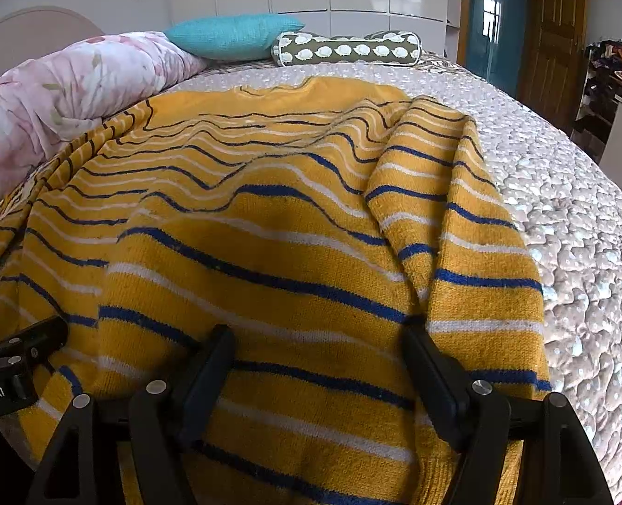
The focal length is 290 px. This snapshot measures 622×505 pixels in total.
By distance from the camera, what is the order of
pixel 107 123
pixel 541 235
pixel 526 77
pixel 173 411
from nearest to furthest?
pixel 173 411 < pixel 541 235 < pixel 107 123 < pixel 526 77

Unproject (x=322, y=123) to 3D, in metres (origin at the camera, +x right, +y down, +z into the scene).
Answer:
(0.011, -0.128, 0.262)

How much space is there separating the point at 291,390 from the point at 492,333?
0.262 ft

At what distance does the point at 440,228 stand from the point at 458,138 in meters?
0.11

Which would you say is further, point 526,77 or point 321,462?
point 526,77

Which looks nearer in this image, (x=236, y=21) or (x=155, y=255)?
(x=155, y=255)

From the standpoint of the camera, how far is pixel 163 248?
10.8 cm

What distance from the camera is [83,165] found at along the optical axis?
255 mm

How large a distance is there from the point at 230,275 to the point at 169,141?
0.25m

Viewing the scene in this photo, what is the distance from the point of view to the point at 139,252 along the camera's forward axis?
10.4 centimetres

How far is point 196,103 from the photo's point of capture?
38.1 cm

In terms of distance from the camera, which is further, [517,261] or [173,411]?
[517,261]

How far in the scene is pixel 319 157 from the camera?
0.522ft

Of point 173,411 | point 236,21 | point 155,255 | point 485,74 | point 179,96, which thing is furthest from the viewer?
point 485,74

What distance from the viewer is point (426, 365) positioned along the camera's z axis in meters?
0.08

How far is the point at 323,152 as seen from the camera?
164 mm

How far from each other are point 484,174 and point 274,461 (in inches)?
7.48

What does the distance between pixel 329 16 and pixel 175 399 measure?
2.25 m

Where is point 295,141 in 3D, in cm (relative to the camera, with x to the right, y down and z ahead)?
(-1.4, -9.6, 23.3)

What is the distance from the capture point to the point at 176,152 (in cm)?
25.1

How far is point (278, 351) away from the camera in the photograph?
10.2cm

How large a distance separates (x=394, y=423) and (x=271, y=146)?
22.2 cm

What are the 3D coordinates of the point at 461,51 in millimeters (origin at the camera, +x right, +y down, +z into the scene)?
(1423, -1936, 1929)
